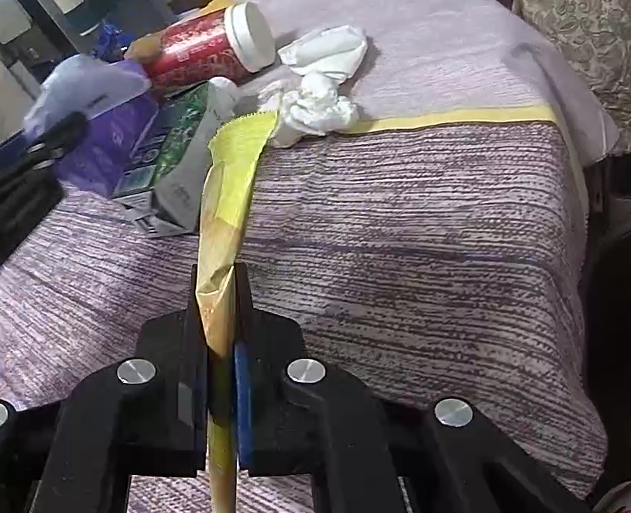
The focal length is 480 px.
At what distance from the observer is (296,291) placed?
0.236 meters

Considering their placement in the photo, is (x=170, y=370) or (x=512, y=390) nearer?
(x=170, y=370)

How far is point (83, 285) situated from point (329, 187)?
0.651 ft

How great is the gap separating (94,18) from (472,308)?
100.2cm

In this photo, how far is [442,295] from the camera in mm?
199

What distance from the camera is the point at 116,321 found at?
11.13 inches

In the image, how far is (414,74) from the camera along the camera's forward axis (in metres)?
0.293

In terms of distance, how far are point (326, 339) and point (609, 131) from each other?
25.3 cm

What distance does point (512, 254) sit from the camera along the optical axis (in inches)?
7.54

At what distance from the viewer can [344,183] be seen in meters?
0.268

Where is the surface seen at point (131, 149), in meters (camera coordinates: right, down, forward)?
(-0.131, -0.074, 0.315)

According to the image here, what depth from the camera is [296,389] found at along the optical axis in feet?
0.271

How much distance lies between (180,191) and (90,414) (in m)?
0.249

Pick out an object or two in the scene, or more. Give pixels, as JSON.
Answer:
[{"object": "yellow chip bag", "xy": [228, 200]}]

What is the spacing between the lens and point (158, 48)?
0.380 meters

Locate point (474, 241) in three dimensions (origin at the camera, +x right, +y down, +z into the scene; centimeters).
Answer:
(7.1, -0.4, 20.5)

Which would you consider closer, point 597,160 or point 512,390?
point 512,390
